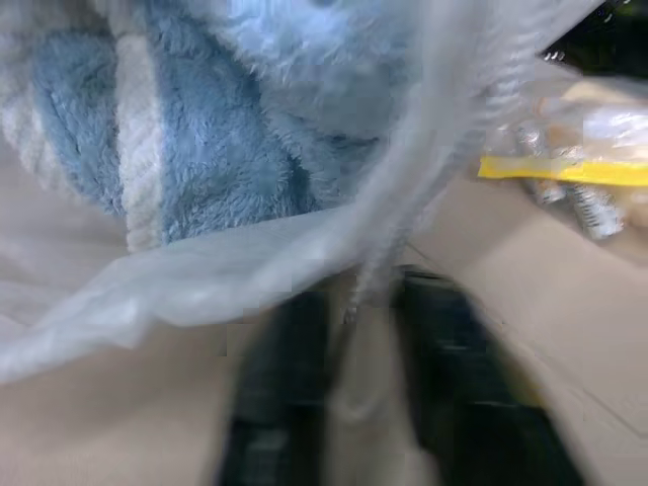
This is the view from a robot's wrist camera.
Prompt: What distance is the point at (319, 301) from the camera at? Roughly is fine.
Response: 7 cm.

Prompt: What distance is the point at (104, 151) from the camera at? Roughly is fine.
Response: 9 cm.

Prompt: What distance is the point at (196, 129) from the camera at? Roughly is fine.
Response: 10 cm.

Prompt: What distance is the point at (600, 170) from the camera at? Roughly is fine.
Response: 18 cm.

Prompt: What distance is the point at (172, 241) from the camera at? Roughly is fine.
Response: 10 cm.

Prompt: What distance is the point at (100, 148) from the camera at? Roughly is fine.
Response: 9 cm.

